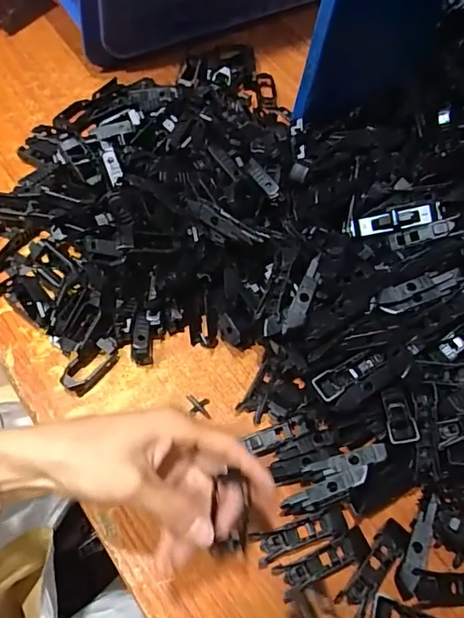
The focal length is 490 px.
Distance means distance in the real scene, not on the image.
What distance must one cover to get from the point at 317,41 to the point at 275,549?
1.319 feet

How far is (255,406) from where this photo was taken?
390mm

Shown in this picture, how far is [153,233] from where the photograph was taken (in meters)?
0.401

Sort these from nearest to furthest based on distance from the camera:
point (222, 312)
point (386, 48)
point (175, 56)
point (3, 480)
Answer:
point (3, 480) → point (222, 312) → point (386, 48) → point (175, 56)

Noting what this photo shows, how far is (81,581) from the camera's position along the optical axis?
50.7 cm

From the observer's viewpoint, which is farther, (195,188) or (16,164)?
(16,164)

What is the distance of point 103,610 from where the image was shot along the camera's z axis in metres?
0.476

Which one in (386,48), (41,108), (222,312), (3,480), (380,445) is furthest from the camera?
(41,108)

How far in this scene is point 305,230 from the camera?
0.415 m

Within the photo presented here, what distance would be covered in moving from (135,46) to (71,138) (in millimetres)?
178

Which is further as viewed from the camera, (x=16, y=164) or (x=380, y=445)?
(x=16, y=164)

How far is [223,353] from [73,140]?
237 mm

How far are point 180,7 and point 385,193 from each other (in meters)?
0.308

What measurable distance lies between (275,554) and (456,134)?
387mm

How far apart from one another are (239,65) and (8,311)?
386mm

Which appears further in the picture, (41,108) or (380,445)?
(41,108)

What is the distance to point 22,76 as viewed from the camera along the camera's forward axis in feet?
1.790

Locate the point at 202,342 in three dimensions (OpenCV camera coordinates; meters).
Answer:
(-0.025, 0.028, 0.416)

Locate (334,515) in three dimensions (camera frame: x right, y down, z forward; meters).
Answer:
(0.075, 0.152, 0.361)

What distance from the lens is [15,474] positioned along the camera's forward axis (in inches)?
10.77

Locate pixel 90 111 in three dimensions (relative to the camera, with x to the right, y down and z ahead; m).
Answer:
(-0.142, -0.198, 0.494)

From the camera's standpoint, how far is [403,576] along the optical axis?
331mm

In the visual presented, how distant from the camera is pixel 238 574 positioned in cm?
33.5
